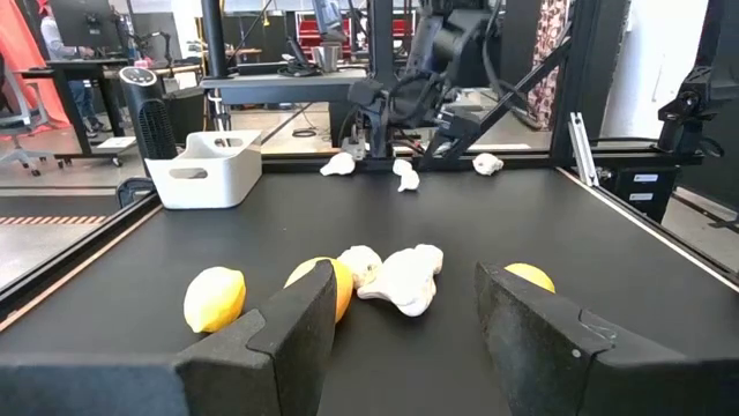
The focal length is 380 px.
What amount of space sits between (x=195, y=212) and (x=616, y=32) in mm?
803

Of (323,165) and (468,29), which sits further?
(323,165)

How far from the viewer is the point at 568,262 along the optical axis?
0.429 m

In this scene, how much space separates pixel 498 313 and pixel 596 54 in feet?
2.597

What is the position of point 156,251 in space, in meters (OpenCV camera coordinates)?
(-0.278, 0.050, 0.477)

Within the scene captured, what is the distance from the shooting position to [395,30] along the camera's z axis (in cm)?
66.1

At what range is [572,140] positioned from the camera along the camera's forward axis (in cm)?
70.1

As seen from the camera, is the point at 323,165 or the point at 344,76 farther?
the point at 344,76

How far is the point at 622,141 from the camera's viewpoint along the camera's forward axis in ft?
2.732

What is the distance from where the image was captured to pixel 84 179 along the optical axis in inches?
136.14

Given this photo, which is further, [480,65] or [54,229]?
[54,229]

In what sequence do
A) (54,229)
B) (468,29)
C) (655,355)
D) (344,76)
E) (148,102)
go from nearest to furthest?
(655,355)
(468,29)
(344,76)
(148,102)
(54,229)

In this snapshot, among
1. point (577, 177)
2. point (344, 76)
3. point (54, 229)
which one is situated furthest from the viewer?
point (54, 229)

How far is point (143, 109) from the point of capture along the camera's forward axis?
1.517m

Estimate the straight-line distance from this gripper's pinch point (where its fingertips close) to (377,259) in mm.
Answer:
278

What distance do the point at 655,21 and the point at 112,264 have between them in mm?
4170

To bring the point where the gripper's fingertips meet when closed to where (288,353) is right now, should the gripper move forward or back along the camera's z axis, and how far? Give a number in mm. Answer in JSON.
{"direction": "back", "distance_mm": 46}

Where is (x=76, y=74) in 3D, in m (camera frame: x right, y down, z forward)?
(-2.797, -1.304, 3.494)

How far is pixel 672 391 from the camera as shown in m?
0.041

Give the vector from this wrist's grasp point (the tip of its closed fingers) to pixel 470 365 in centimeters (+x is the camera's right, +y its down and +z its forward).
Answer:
(6.8, 10.3, 18.8)

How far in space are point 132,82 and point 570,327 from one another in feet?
5.967

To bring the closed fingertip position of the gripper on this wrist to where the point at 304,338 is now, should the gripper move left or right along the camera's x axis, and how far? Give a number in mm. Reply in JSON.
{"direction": "left", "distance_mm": 23}

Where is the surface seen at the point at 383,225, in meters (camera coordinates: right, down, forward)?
(0.016, 0.019, 0.531)

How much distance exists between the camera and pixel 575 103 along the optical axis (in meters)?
0.702

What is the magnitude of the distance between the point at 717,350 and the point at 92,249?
0.667m

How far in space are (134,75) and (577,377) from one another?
1844mm

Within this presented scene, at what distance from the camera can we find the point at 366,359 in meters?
0.307
